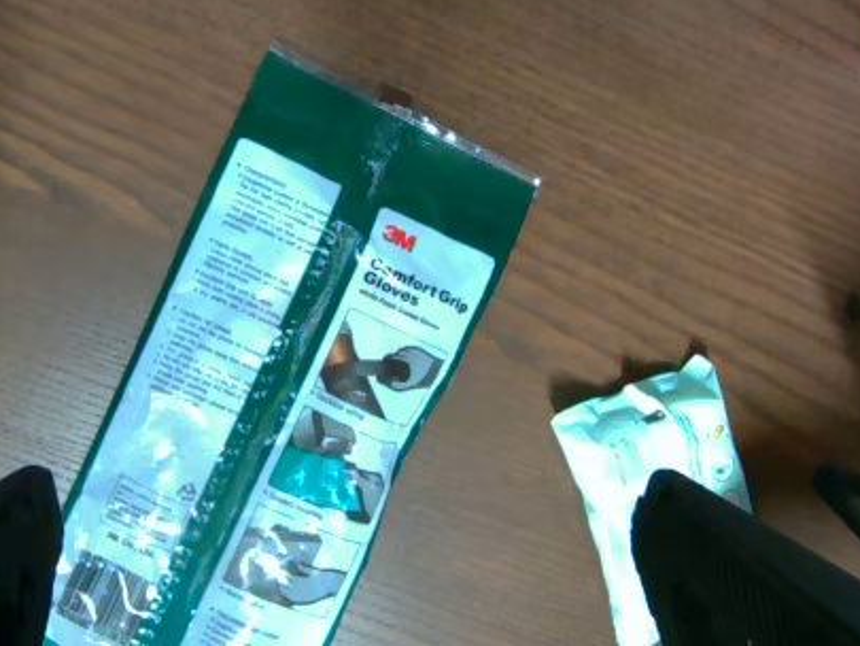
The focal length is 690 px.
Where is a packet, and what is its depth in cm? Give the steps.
Location: (353, 228)
Edge pixels: (140, 337), (403, 455)
Size in pixels = sqrt((403 - 140)^2 + (455 - 337)^2) = 288 px
Physical size: about 13.0 cm
Distance from the camera = focal length * physical size / size in pixels = 690 * 13.0 / 288 = 31.1 cm
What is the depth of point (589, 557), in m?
0.336
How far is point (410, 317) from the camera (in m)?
0.307
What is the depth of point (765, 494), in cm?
34.1
